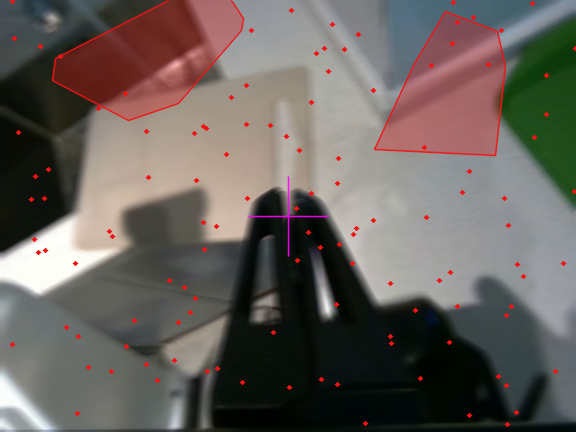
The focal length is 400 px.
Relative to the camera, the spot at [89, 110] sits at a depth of 91.8 cm.
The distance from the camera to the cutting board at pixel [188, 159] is 58.9 cm.
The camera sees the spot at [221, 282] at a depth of 98.5 cm.
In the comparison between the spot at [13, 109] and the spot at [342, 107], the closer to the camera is the spot at [342, 107].
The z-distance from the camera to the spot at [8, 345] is 27.1 cm.
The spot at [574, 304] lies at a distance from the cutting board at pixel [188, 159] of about 50.2 cm.
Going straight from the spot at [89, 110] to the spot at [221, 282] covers 53.9 cm.
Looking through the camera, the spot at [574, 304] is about 41.2 cm away.
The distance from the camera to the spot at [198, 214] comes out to 55.5 cm.
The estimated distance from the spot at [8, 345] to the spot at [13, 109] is 77.3 cm.
